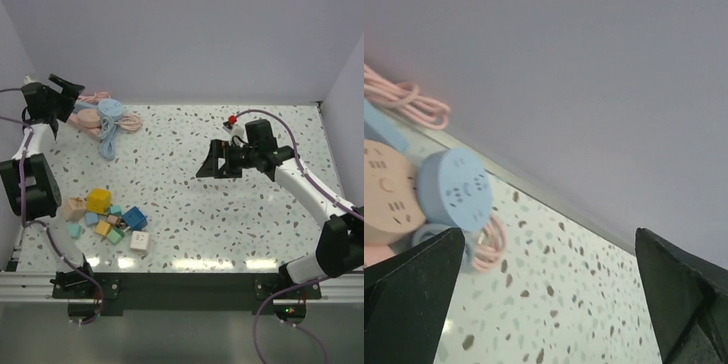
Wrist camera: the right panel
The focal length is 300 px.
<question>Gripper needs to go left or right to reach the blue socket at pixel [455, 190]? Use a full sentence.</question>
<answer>Relative to the gripper, the blue socket at pixel [455, 190] is on the left.</answer>
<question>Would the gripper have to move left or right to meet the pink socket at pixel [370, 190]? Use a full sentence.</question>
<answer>With respect to the fingers, the pink socket at pixel [370, 190] is located on the left.</answer>
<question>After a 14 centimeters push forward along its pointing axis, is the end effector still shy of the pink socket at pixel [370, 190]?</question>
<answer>No</answer>
